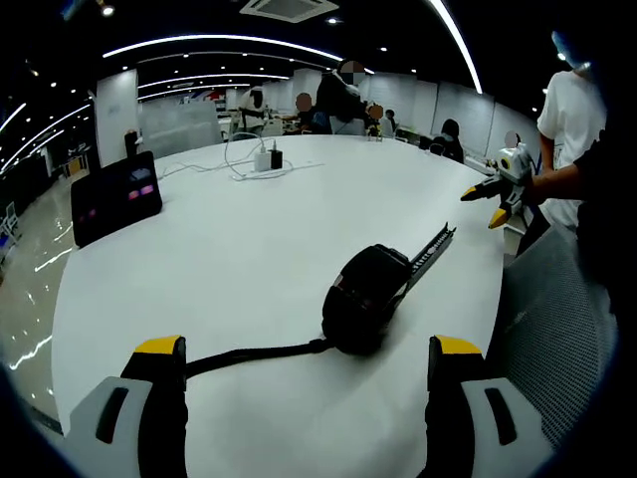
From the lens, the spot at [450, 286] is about 253 mm away.
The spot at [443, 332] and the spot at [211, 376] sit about 241 mm from each other.
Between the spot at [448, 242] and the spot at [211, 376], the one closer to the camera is the spot at [211, 376].
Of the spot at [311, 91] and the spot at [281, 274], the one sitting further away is the spot at [311, 91].
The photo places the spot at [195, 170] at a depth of 563 mm.
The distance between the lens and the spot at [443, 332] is 192 mm.
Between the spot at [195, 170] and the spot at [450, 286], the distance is 711 mm.
